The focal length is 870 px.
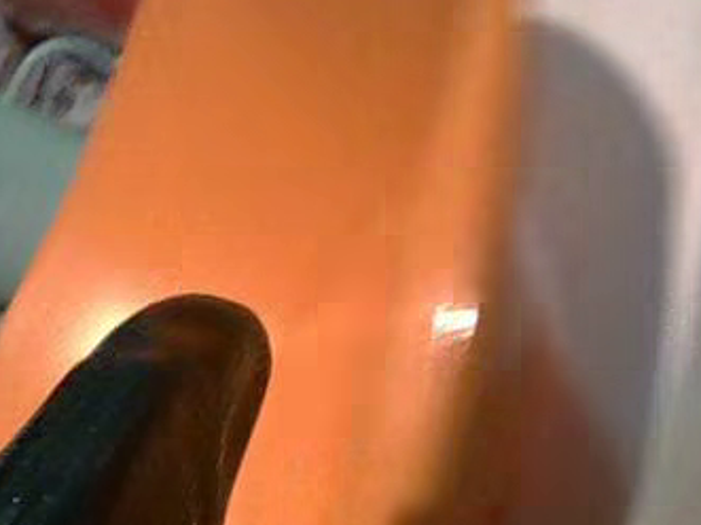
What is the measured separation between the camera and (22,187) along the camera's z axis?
1.121 feet

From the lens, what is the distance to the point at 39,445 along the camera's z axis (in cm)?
7.0

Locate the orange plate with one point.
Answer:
(303, 288)

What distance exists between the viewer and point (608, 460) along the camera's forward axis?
11.9 cm

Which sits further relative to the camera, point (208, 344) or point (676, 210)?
point (676, 210)

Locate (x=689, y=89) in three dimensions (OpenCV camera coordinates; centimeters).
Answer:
(5.2, -2.7, 12.7)

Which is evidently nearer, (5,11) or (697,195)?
(697,195)

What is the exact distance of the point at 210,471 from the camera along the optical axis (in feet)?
0.289

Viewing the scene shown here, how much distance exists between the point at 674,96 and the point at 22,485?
0.106 metres

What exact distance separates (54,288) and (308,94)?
0.299 ft

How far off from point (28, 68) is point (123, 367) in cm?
40.6

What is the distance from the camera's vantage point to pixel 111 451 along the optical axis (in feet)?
0.228

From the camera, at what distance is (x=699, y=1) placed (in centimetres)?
13.0

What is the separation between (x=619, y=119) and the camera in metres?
0.137

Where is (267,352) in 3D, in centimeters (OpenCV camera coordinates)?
(-1.0, 1.1, 10.7)

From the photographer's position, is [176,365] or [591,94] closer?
[176,365]

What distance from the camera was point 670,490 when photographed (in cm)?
11.8

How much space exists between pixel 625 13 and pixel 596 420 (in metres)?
0.071
